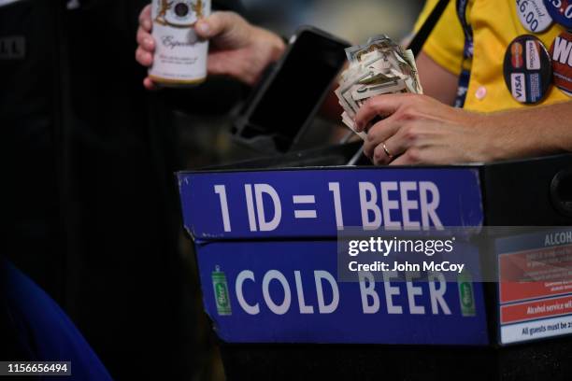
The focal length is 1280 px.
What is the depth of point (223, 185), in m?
1.279
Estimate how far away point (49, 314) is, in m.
1.429
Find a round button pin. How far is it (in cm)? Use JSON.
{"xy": [527, 69], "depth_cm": 138.1}
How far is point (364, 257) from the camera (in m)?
1.243
